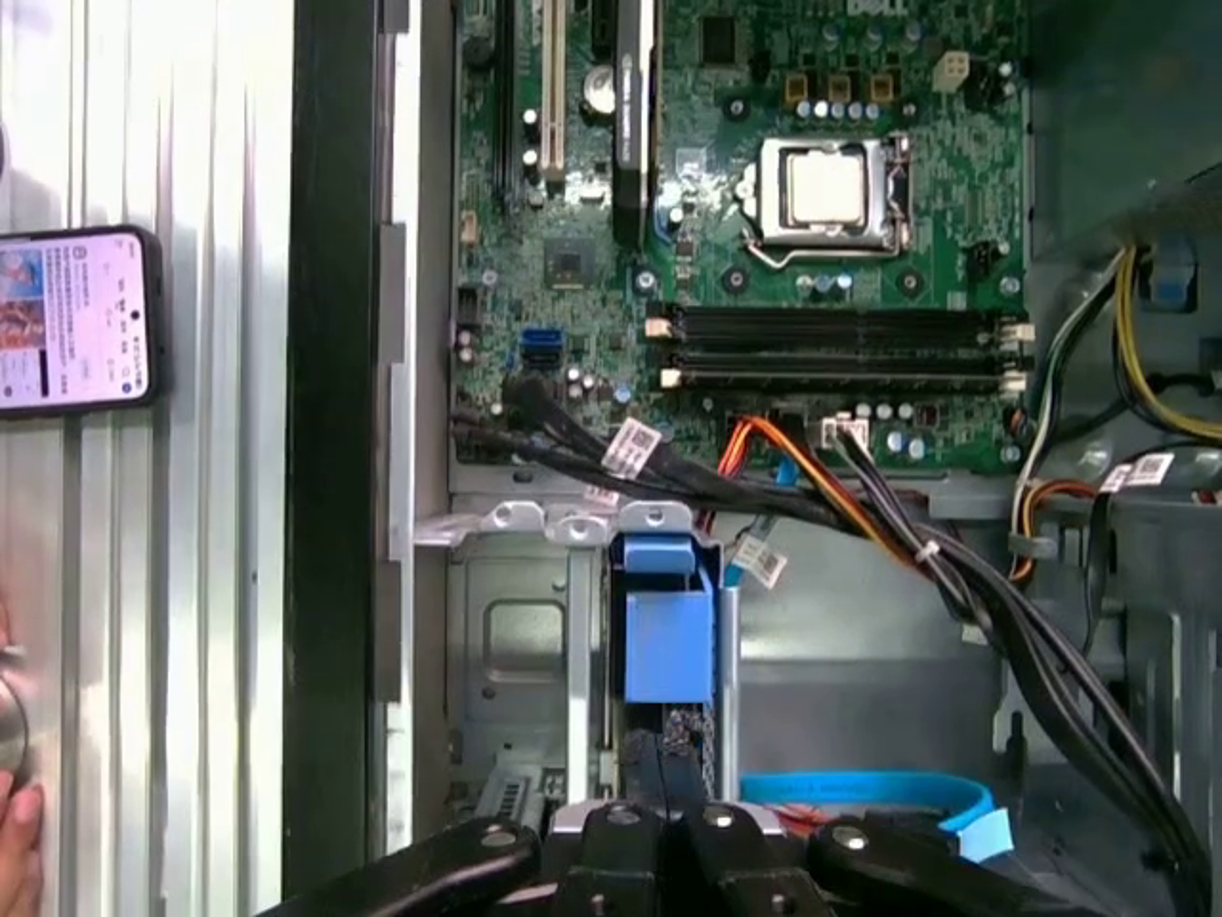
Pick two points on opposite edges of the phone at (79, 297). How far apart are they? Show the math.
True span ≈ 7.8 cm
Edges: (78, 230), (83, 410)
Apparent span = √((83 - 78)² + (410 - 230)²) = 180 px
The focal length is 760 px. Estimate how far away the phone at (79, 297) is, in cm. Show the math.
Depth = focal length · true span / apparent span = 760 · 7.8 / 180 = 32.9 cm
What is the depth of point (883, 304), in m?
0.32
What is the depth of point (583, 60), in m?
0.32
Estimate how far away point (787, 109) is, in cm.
32.3
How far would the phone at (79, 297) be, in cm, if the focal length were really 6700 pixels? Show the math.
Depth = focal length · true span / apparent span = 6700 · 7.8 / 180 = 290.3 cm
